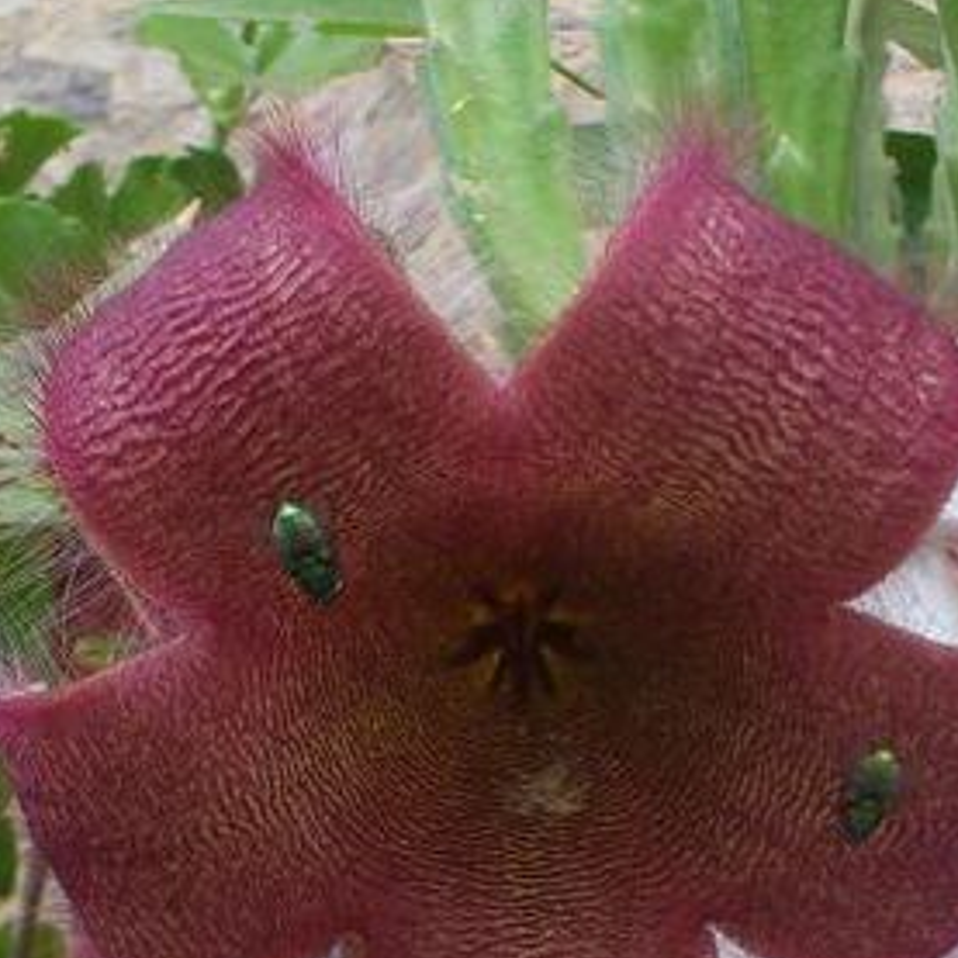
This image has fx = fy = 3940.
The camera sees the green fly @ column 306, row 551 at a depth of 34 centimeters.
Looking through the camera, the green leaf @ column 316, row 5 is about 49 centimeters away.
In camera coordinates, the spot at pixel column 382, row 887 has a depth of 36 centimeters.
In camera coordinates, the spot at pixel column 503, row 319 has a depth of 39 centimeters.
The spot at pixel column 738, row 5 is at a depth of 41 centimeters.
The spot at pixel column 586, row 641 appears at a camera distance of 37 centimeters.
A straight line from the green fly @ column 306, row 551 to the green leaf @ column 316, row 5 would be 17 centimeters long.
